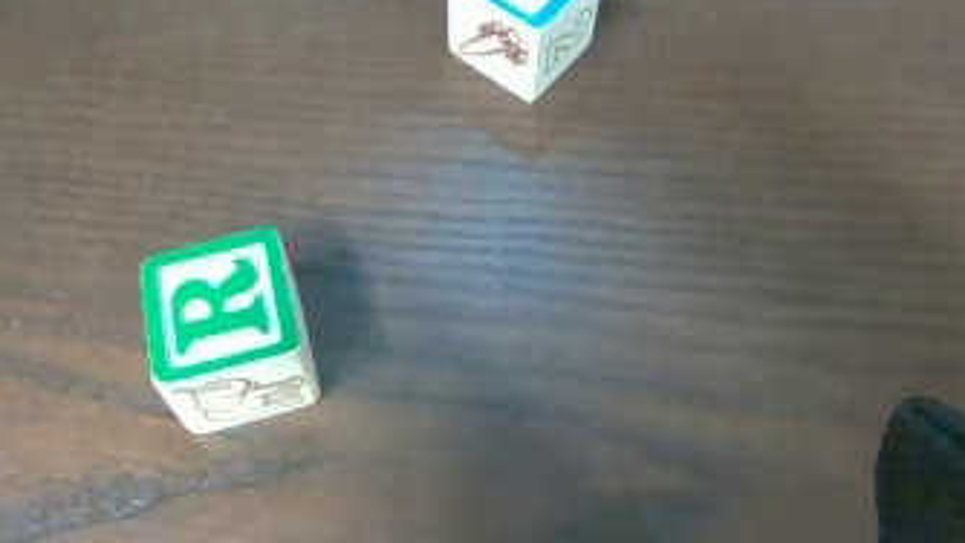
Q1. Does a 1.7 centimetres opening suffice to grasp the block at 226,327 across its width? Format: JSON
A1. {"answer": false}

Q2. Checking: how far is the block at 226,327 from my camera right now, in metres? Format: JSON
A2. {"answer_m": 0.187}

